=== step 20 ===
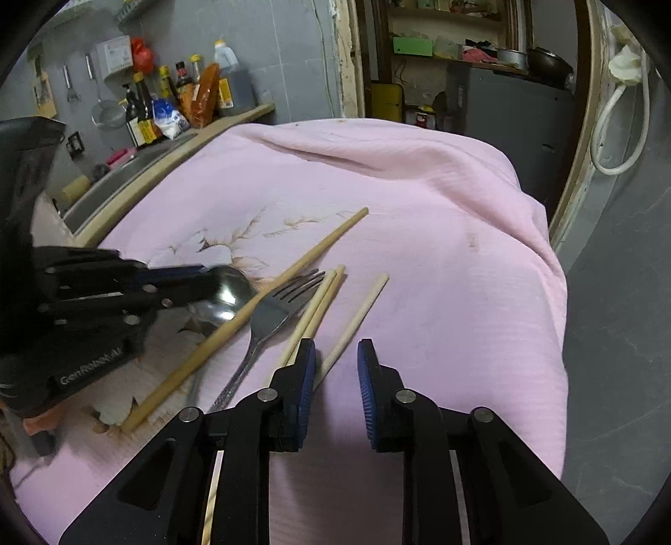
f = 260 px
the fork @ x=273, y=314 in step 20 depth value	13.9 cm
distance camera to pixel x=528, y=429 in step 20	7.8 cm
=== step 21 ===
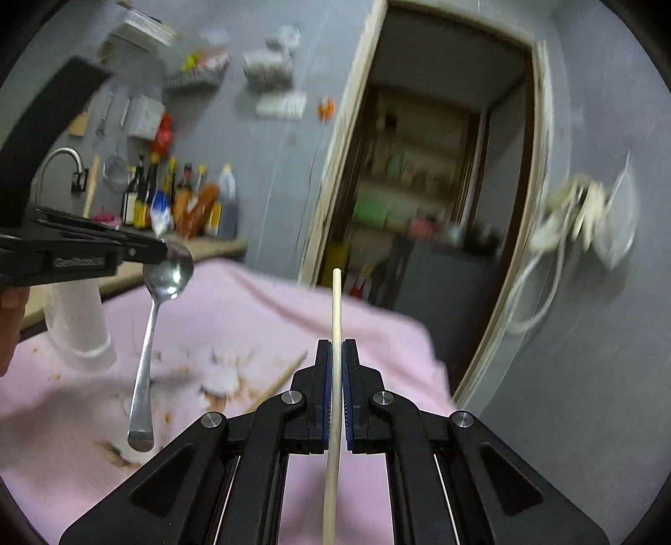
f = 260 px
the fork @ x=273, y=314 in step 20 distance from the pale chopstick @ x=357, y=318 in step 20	4.6 cm
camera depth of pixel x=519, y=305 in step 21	73.4 cm
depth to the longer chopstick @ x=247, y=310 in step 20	14.5 cm
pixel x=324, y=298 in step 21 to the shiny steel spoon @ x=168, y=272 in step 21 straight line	31.3 cm
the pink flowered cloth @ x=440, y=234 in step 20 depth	17.1 cm
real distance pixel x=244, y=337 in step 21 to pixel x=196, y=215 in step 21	57.8 cm
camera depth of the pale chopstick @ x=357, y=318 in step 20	14.0 cm
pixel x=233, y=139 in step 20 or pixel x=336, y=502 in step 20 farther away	pixel x=233, y=139 in step 20
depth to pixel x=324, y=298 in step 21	46.1 cm
